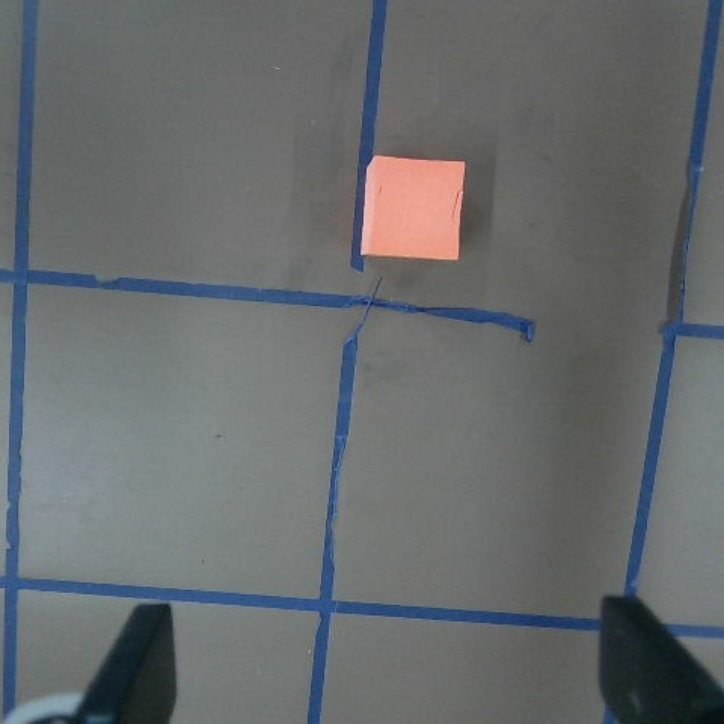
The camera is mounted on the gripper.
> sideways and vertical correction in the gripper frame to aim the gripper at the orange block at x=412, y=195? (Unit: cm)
You'd move 3.7 cm right and 13.5 cm up.
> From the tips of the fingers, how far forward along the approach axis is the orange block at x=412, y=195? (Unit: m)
0.298 m in the pointing direction.
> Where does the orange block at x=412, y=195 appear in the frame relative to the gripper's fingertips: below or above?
In the frame, the orange block at x=412, y=195 is above the gripper's fingertips.
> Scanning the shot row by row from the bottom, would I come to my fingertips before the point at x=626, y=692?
No.
